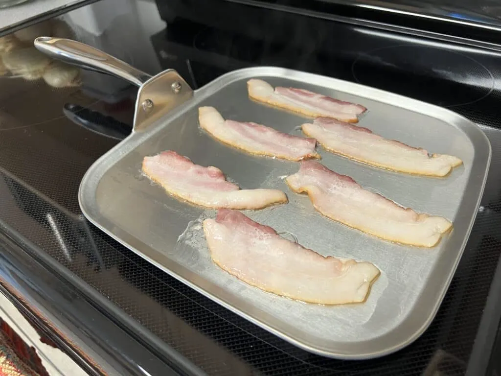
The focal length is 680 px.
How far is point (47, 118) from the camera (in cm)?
75.0
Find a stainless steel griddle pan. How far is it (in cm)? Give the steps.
Pixel: (311, 230)
Endpoints: (38, 47), (459, 258)
Apparent span = sqrt((459 - 38)**2 + (258 - 47)**2) = 471 px
Actual span ~ 43.0 cm
Distance from the camera = focal length * actual span / apparent span = 680 * 43.0 / 471 = 62.1 cm
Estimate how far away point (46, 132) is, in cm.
72.7
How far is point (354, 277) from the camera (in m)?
0.54
